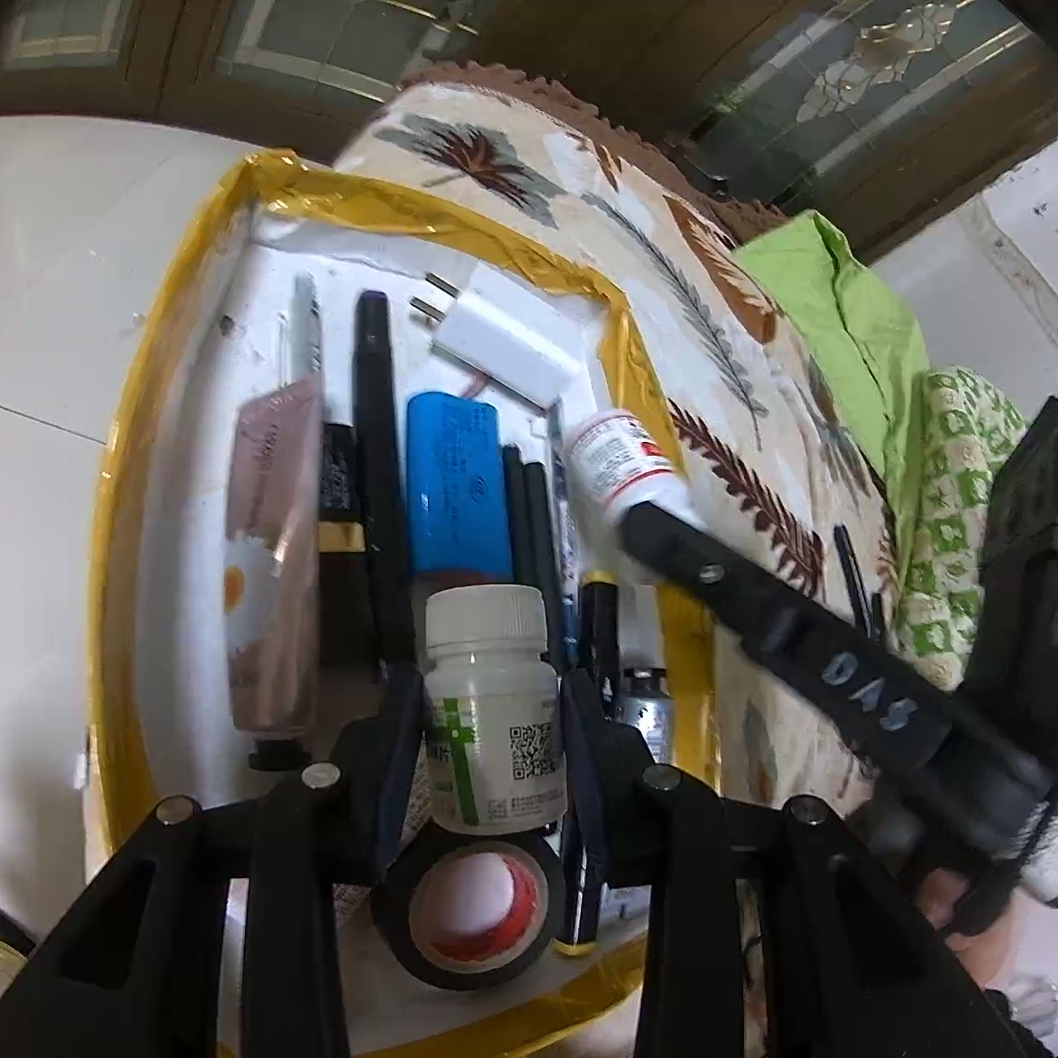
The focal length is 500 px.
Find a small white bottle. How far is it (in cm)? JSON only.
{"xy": [494, 714], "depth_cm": 10.4}
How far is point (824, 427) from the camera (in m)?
0.408
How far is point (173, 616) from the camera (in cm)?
11.6
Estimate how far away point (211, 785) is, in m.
0.108
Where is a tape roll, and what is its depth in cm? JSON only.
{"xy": [512, 924], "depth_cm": 12.8}
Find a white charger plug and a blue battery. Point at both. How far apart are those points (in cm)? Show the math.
White charger plug: at (498, 325), depth ~ 17.7 cm
Blue battery: at (453, 439), depth ~ 16.5 cm
Difference across the image ~ 5.1 cm
Depth difference = 17.7 - 16.5 = 1.2 cm
Straight-line distance = sqrt(difference across the image**2 + depth difference**2) = sqrt(5.1**2 + 1.2**2) = 5.2 cm
